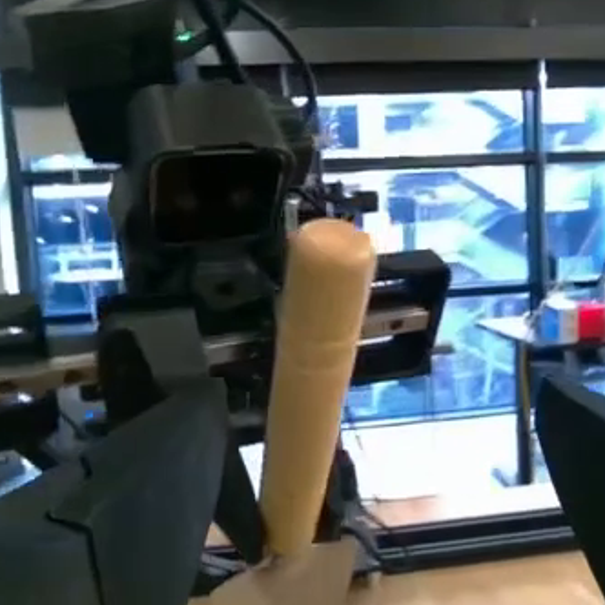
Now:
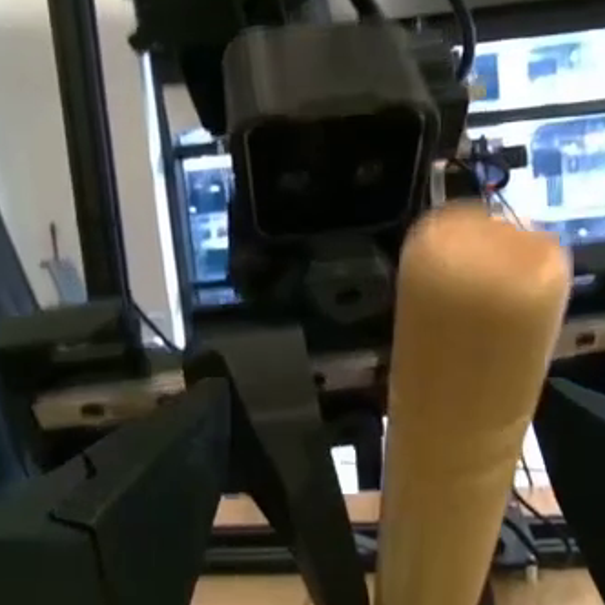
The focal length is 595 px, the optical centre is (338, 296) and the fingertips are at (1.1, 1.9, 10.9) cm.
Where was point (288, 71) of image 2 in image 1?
[183, 120]
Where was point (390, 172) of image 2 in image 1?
[258, 198]
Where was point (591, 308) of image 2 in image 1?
[401, 302]
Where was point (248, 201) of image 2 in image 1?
[148, 215]
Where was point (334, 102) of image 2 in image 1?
[218, 145]
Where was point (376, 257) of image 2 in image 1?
[247, 260]
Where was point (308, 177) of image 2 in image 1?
[195, 198]
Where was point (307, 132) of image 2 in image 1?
[195, 163]
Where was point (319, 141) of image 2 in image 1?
[205, 171]
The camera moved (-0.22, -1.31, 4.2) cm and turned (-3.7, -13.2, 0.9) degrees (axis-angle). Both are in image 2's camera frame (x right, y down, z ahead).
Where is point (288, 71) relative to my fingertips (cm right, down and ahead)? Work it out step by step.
In image 1: (183, 120)
Lens distortion: too large to triangulate
Depth ~ 13.9 cm
Right of the camera = (x - centre x) * depth / focal length = (288 - 338) * 13.9 / 595 = -1.2 cm
Down from the camera = (y - centre y) * depth / focal length = (71 - 296) * 13.9 / 595 = -5.3 cm
From the fingertips = (right, down, depth) - fingertips = (-1.2, -5.3, 13.9) - (1.1, 1.9, 10.9) = (-2.3, -7.2, 3.0) cm
Between the fingers? no
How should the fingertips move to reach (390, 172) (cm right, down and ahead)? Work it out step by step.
In image 1: (258, 198)
Lens distortion: small
Corrected for the turn = (258, 198) rotated by (3.7, 13.2, -0.9) degrees = (394, 159)
Parallax in y = 159 - 172 = -13 px
Pixels from centre = 159 - 296 = -137 px
Depth = (focal length * move down - pixels from centre * move ahead) / parallax = (595 * (-1.31) - (-137) * 4.2) / (-13) = (-779.45 - (-575.4)) / (-13) = -204.05 / (-13) = 15.7 cm
Right of the camera = (x - centre x) * depth / focal length = (390 - 338) * 15.7 / 595 = 1.4 cm
Down from the camera = (y - centre y) * depth / focal length = (172 - 296) * 15.7 / 595 = -3.3 cm
From the fingertips = (right, down, depth) - fingertips = (1.4, -3.3, 15.7) - (1.1, 1.9, 10.9) = (0.3, -5.2, 4.8) cm
Between the fingers? no
